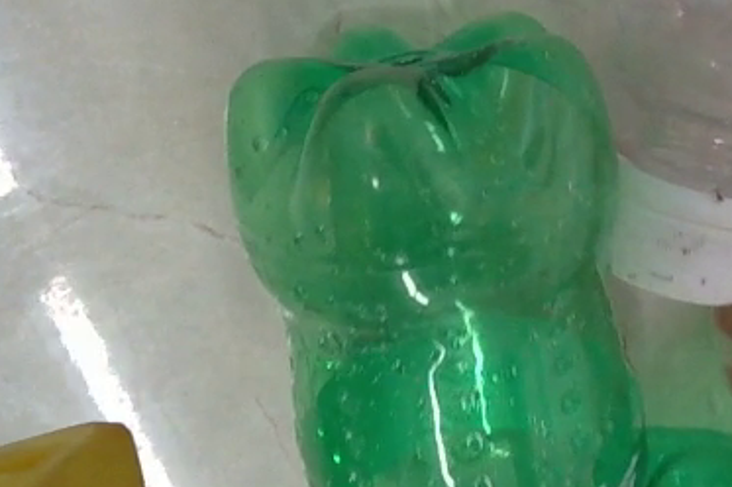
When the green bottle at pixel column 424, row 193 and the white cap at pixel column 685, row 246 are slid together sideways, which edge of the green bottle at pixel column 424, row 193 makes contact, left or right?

Right

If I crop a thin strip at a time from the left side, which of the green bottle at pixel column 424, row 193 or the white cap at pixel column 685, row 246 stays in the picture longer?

The white cap

